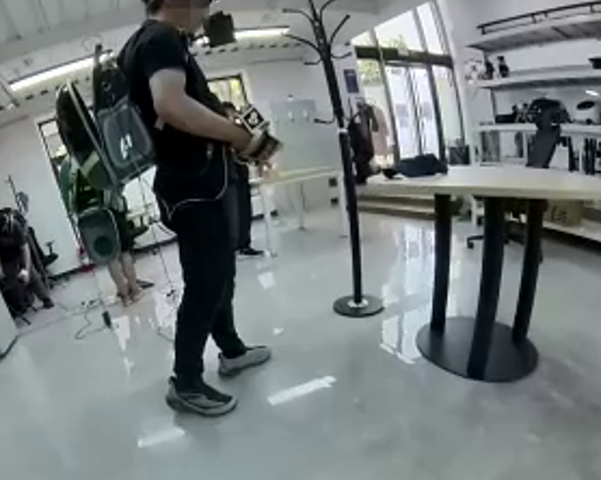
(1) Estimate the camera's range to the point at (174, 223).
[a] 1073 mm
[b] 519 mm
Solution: a
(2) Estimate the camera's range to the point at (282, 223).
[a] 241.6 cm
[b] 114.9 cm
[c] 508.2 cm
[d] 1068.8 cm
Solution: c
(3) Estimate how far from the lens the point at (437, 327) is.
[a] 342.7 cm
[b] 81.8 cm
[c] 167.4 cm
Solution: c
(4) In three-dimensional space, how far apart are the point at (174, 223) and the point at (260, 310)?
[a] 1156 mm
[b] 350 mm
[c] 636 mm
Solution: a
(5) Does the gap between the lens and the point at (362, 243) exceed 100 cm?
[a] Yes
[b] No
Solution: a
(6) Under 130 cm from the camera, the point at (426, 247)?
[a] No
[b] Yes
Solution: a
